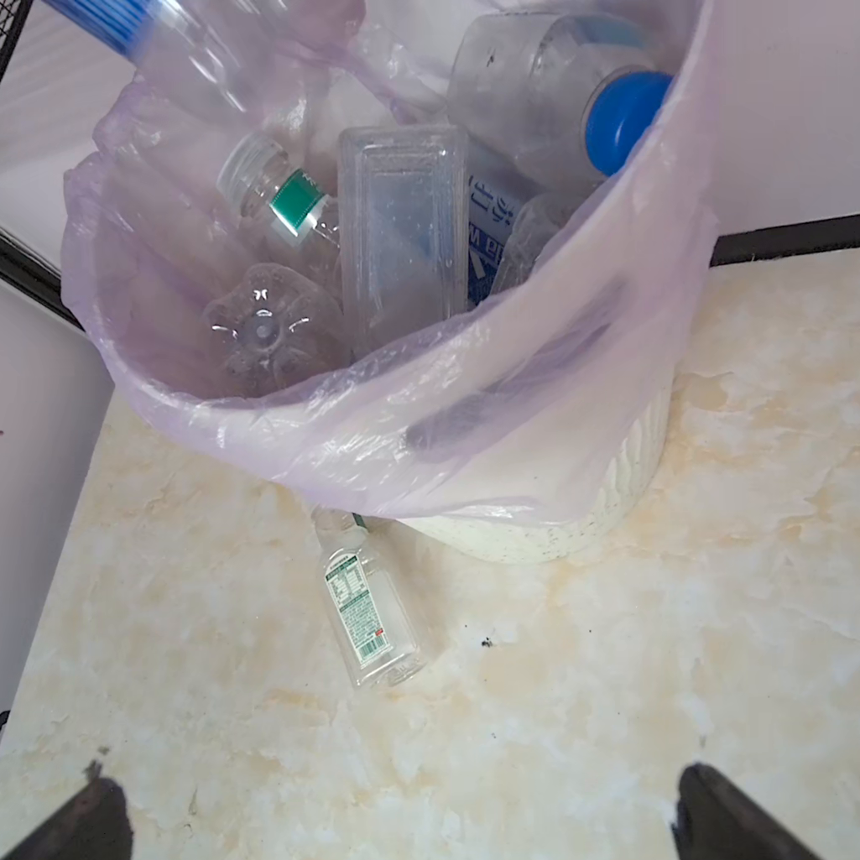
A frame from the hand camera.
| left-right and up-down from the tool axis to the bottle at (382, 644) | 9 mm to the left, 187 mm down |
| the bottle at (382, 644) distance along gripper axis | 242 mm |
